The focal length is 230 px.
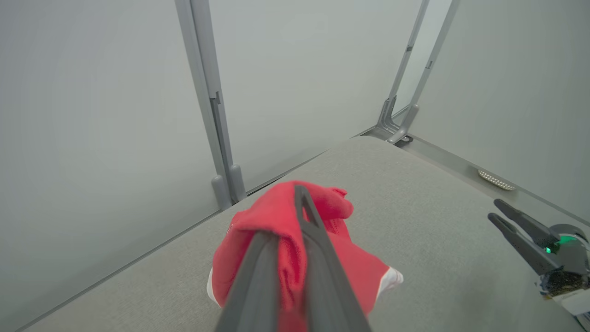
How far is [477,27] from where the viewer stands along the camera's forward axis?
756 millimetres

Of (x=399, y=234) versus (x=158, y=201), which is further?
(x=158, y=201)

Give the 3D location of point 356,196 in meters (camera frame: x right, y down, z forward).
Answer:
(0.135, 0.046, 0.505)

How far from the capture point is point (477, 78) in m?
0.823

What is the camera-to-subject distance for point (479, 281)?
14.96 inches

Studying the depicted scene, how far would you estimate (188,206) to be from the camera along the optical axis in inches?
27.42

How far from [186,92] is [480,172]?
118.2 cm

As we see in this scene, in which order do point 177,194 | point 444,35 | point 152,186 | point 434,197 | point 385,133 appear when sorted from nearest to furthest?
point 434,197, point 152,186, point 177,194, point 444,35, point 385,133

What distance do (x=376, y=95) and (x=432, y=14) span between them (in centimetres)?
36.6

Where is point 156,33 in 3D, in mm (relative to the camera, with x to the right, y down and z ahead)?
(-265, -272, 421)

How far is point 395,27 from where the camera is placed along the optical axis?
2.915 ft

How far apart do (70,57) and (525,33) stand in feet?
3.831

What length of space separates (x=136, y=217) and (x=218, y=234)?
306 millimetres

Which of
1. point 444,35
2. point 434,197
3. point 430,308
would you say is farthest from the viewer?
point 444,35

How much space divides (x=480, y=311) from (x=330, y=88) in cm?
76.2

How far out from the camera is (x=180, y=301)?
0.340 meters

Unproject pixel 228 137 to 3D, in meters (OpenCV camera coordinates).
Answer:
(-0.200, -0.116, 0.682)

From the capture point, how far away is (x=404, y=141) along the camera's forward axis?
1186mm

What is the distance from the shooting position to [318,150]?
1.030 metres

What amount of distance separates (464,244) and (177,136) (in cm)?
67.2

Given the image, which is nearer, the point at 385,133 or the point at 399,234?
the point at 399,234

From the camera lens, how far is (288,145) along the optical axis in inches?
34.80

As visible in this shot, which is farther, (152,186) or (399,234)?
(152,186)
